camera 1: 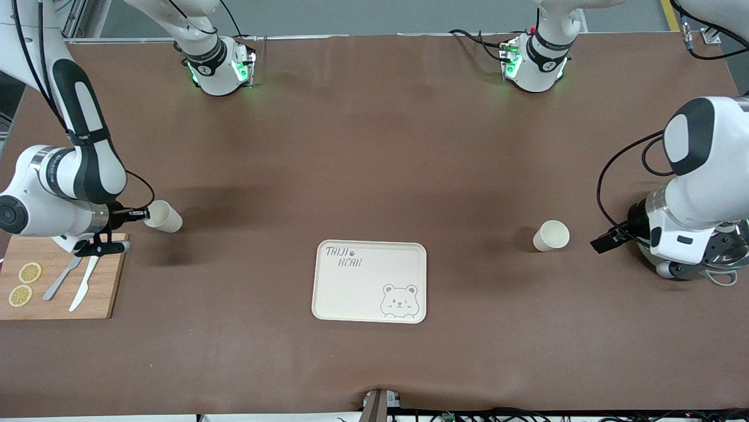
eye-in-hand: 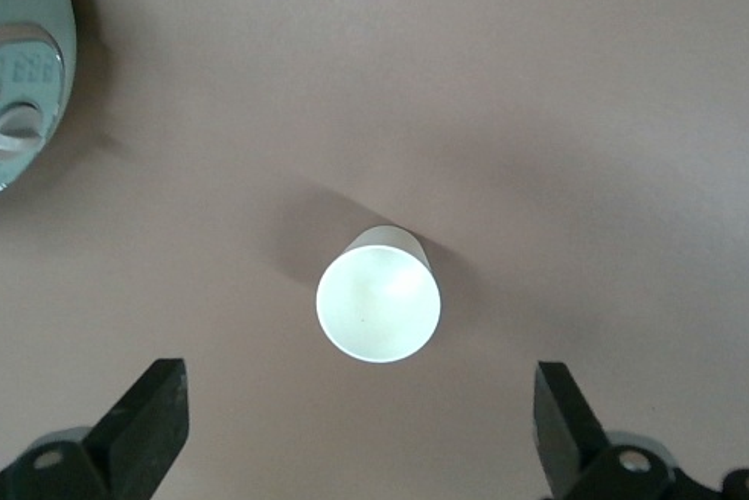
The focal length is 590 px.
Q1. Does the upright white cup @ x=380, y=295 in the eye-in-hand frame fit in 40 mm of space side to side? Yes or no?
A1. No

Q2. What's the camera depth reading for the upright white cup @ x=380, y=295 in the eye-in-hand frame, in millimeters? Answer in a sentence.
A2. Its depth is about 372 mm.

